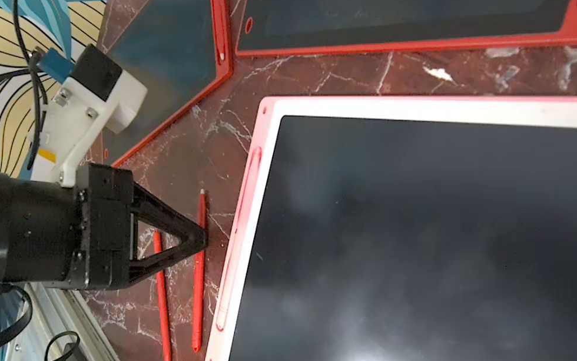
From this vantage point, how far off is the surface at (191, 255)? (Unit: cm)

28.6 cm

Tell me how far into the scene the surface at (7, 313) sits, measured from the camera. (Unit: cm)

57.1 cm

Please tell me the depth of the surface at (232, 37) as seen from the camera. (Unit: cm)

32.6 cm

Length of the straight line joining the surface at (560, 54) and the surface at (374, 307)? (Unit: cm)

12.7 cm

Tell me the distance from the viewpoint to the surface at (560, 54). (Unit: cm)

17.4 cm

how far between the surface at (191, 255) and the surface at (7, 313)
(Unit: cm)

48.5 cm

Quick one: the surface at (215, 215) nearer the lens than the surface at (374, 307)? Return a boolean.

false

